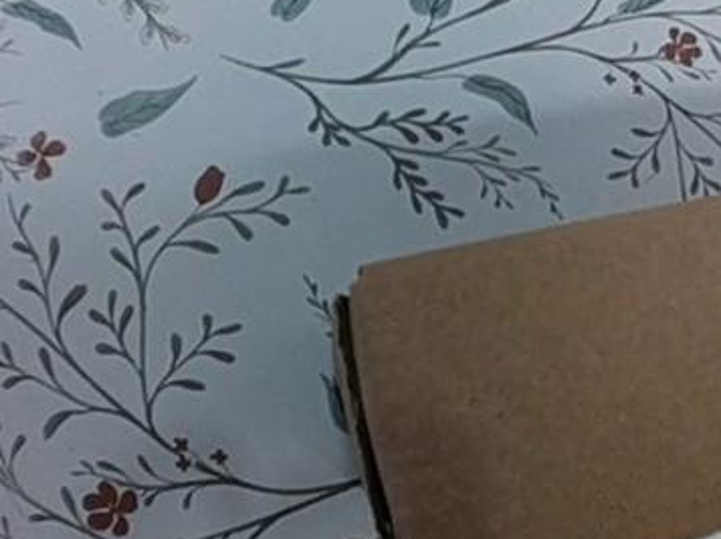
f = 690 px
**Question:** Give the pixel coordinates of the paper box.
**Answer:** column 651, row 370

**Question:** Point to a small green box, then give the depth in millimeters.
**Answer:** No small green box in view.

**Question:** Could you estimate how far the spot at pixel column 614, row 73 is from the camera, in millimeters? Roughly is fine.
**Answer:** 208

